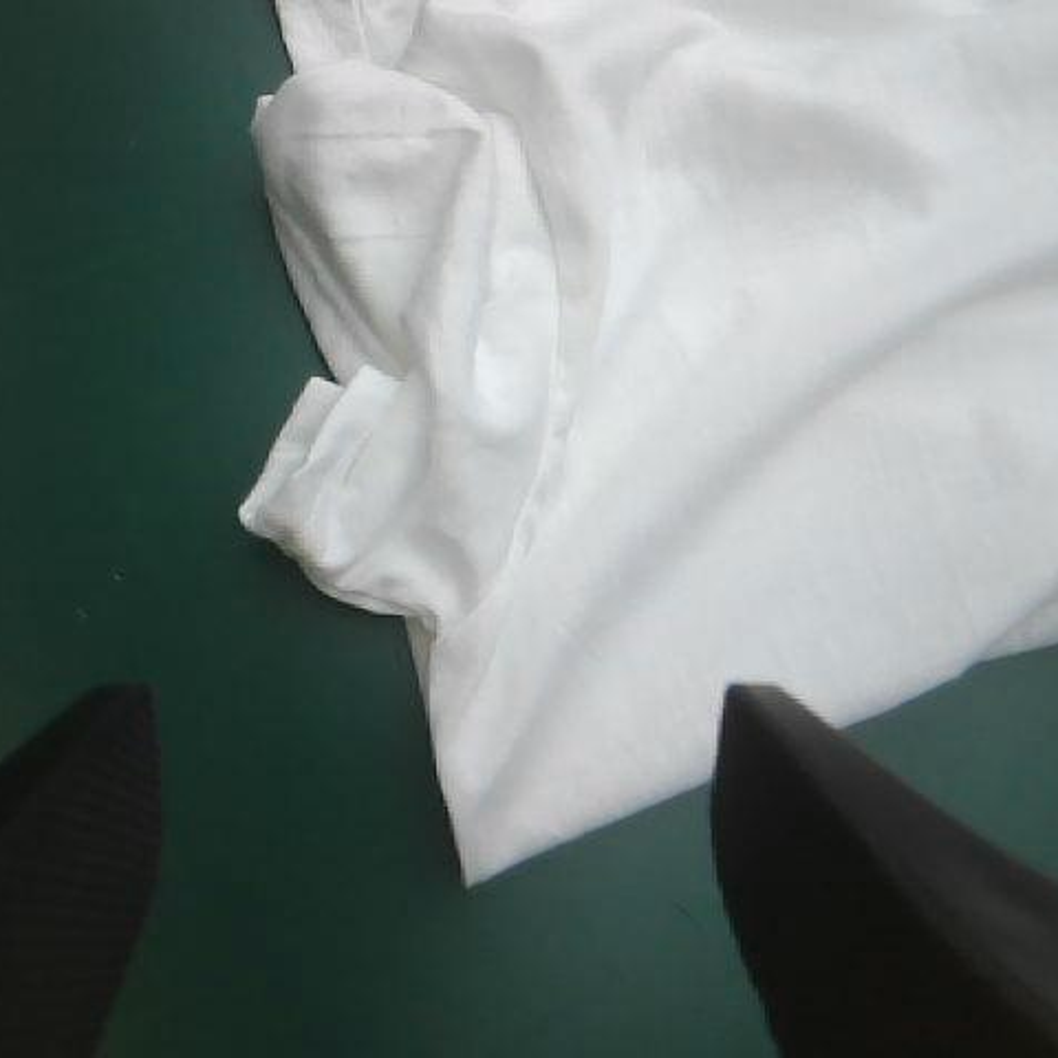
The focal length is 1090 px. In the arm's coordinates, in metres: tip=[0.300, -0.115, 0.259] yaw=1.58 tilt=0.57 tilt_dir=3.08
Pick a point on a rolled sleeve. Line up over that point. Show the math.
Rolled sleeve: at (344, 494)
Going straight down, the gripper lands at: (413, 729)
Error right in the picture ~ -0.017 m
Error up in the picture ~ 0.061 m
Picture right, in the arm's axes = (cos(yaw), sin(yaw)) = (cos(1.58), sin(1.58)) = (-0.009, 1.000)
Picture up, in the arm's axes = (-sin(yaw), cos(yaw)) = (-1.000, -0.009)
Move = error right * picture right + error up * picture up = -0.017 * (-0.009, 1.000) + 0.061 * (-1.000, -0.009) = (-0.061, -0.018) m
Goal = tip + move = (0.300, -0.115) + (-0.061, -0.018) = (0.239, -0.133) m
Distance to move = sqrt((-0.061)**2 + (-0.018)**2) = 0.064 m
Lined up before moving (within 0.02 m)? 0.064 >= 0.02, so no
